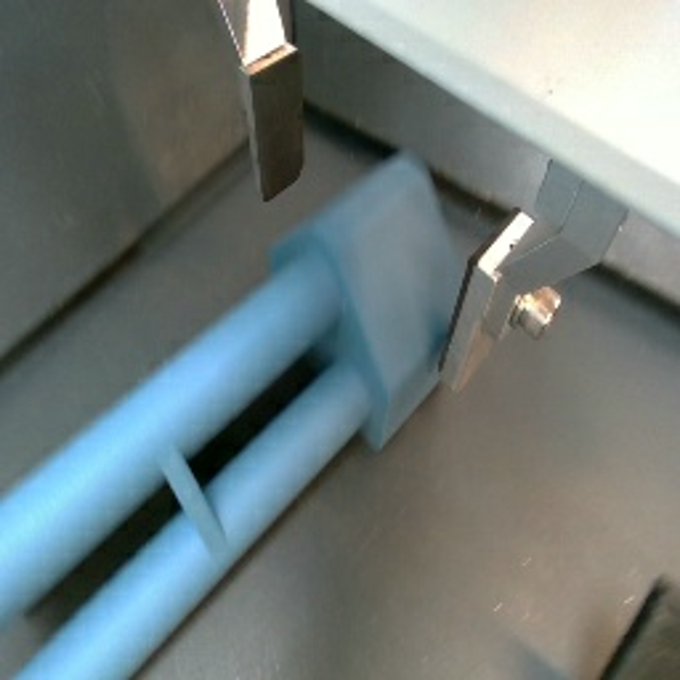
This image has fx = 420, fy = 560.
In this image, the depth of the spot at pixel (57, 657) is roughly 10 centimetres.
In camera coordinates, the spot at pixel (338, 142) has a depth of 24 centimetres.
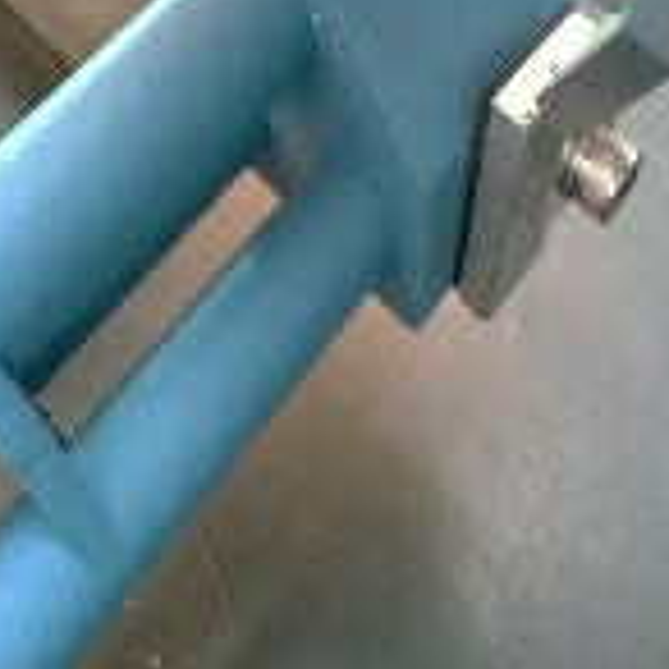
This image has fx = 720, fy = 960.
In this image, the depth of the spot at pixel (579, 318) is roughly 22 centimetres.
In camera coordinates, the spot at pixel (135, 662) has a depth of 18 centimetres.
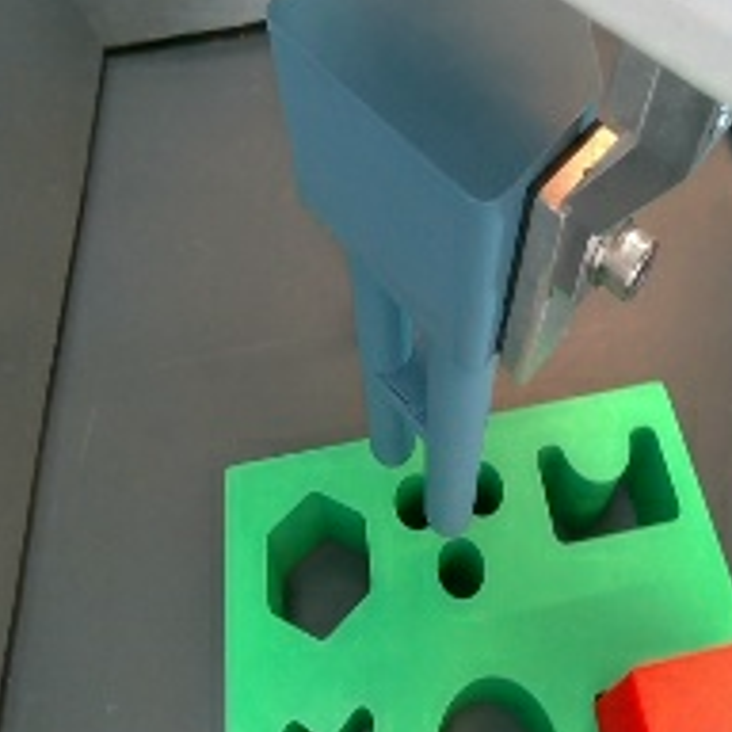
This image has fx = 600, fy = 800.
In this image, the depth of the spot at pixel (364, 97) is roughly 12 centimetres.
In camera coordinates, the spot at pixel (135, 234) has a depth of 44 centimetres.
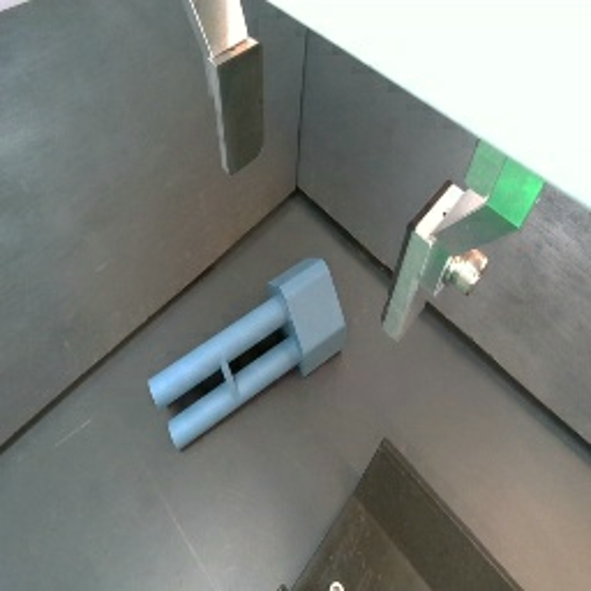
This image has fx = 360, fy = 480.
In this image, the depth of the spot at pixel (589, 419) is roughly 28 centimetres.
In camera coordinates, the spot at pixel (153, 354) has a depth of 32 centimetres.
